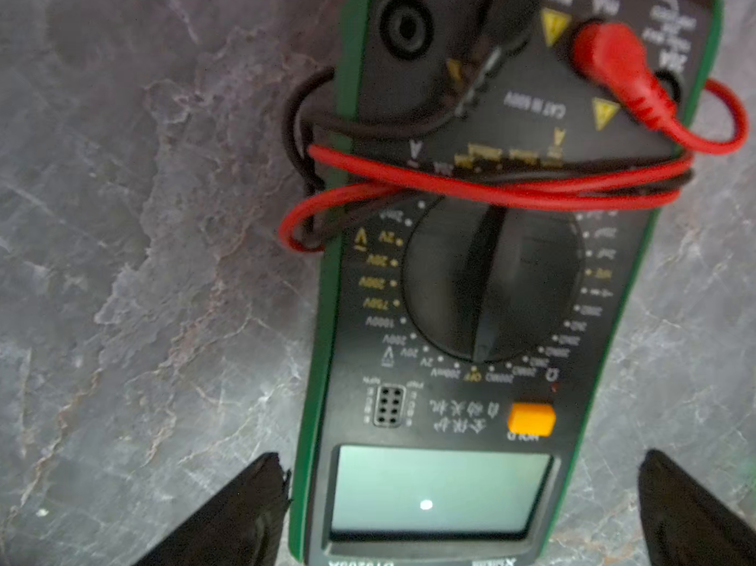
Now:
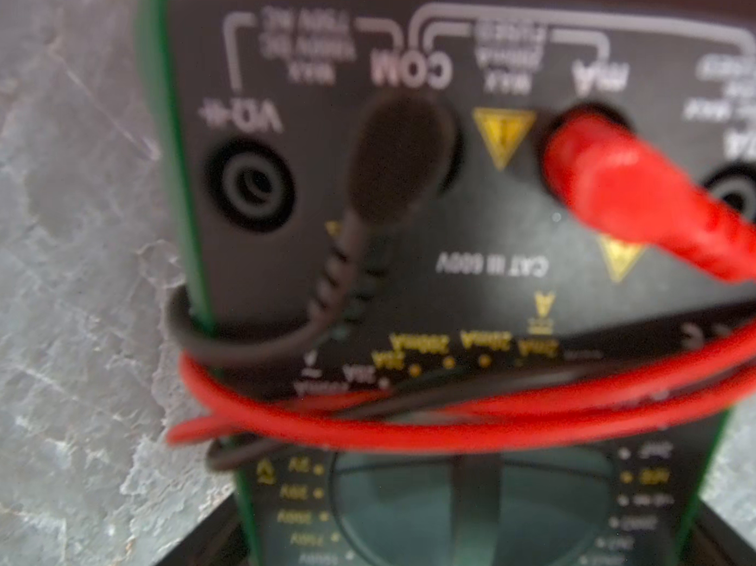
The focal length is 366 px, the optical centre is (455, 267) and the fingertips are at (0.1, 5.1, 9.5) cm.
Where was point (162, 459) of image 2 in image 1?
[140, 288]
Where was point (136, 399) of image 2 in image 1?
[123, 227]
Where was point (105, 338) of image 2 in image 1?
[101, 165]
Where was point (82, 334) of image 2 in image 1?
[79, 159]
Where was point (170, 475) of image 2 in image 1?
[145, 305]
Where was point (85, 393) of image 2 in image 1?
[73, 217]
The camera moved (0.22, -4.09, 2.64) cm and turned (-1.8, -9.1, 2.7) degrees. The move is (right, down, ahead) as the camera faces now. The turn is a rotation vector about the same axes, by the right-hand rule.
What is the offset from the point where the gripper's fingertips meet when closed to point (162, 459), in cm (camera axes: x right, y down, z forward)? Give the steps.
Match in image 1: (140, 288)
Lens distortion: small
Corrected for the turn = (140, 288) rotated by (1.8, 9.1, -2.7) degrees = (231, 287)
Disparity in y = 287 - 459 = -172 px
Pixels from centre = 287 - 267 = 20 px
Depth = (focal length × move down - pixels from centre × move ahead) / disparity = (366 × (-4.09) - 20 × 2.64) / (-172) = (-1496.94 - 52.8) / (-172) = -1549.74 / (-172) = 9.0 cm
Right of the camera ≈ -7.2 cm
Down from the camera ≈ 4.4 cm
Offset = (right, down, depth) - fingertips = (-7.2, 4.4, 9.0) - (0.1, 5.1, 9.5) = (-7.3, -0.7, -0.5) cm
Between the fingers? no
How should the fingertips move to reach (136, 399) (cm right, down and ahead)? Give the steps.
Match in image 1: (123, 227)
Lens distortion: small
Corrected for the turn = (123, 227) rotated by (1.8, 9.1, -2.7) degrees = (214, 233)
Disparity in y = 233 - 399 = -166 px
Pixels from centre = 233 - 267 = -34 px
Depth = (focal length × move down - pixels from centre × move ahead) / disparity = (366 × (-4.09) - (-34) × 2.64) / (-166) = (-1496.94 - (-89.76)) / (-166) = -1407.18 / (-166) = 8.5 cm
Right of the camera ≈ -7.4 cm
Down from the camera ≈ 2.9 cm
Offset = (right, down, depth) - fingertips = (-7.4, 2.9, 8.5) - (0.1, 5.1, 9.5) = (-7.5, -2.2, -1.0) cm
Between the fingers? no
